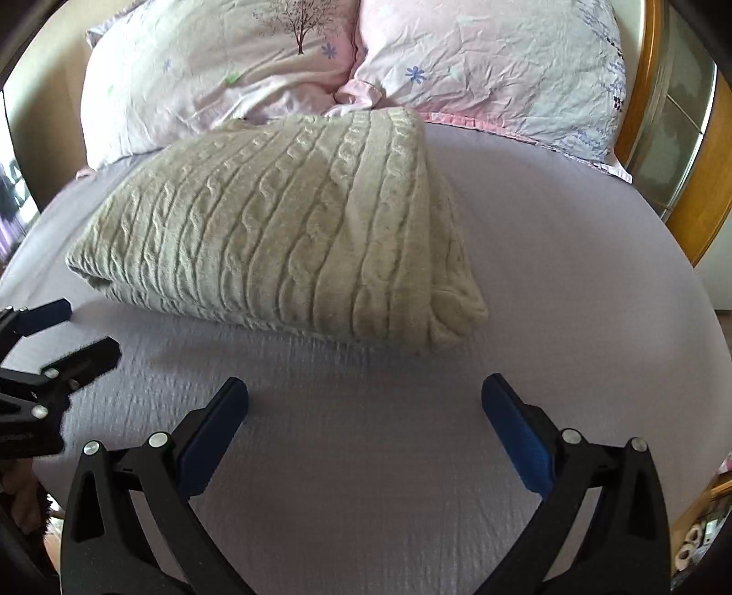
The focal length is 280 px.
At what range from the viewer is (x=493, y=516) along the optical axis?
81 mm

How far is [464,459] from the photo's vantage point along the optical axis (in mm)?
98

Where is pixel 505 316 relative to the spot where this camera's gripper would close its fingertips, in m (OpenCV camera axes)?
(0.075, -0.027, 0.012)

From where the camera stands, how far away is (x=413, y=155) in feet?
0.387

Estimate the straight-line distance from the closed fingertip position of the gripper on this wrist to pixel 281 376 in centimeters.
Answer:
4.0

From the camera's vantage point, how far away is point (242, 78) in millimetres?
255

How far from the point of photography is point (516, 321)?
0.140 metres

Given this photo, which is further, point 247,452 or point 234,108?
point 234,108

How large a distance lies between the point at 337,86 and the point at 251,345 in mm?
370

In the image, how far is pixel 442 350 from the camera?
5.08 inches

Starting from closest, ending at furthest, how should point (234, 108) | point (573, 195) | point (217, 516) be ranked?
point (217, 516), point (573, 195), point (234, 108)

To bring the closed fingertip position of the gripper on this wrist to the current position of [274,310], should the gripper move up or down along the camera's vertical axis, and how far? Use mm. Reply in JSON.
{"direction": "up", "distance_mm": 33}

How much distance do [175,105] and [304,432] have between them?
434 millimetres

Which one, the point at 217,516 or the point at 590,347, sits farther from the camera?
the point at 590,347

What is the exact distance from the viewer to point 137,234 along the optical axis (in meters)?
0.104

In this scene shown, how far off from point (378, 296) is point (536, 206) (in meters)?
0.213

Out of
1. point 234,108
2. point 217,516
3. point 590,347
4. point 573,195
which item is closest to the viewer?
point 217,516

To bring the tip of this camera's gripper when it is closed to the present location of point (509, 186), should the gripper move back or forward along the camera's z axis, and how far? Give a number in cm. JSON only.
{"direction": "forward", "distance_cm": 9.9}

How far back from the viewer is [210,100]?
10.46 inches

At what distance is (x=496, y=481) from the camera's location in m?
0.091

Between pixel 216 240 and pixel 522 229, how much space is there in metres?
0.203

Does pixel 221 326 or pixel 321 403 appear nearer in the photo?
pixel 321 403

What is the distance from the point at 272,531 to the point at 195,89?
455 mm

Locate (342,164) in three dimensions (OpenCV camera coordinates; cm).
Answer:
(-1.1, -6.4, 12.3)

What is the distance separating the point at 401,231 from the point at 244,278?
0.059 metres

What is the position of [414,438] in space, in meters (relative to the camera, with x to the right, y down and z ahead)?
(0.020, 0.057, 0.105)

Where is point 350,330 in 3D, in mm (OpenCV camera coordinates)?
(-5, 11, 94)
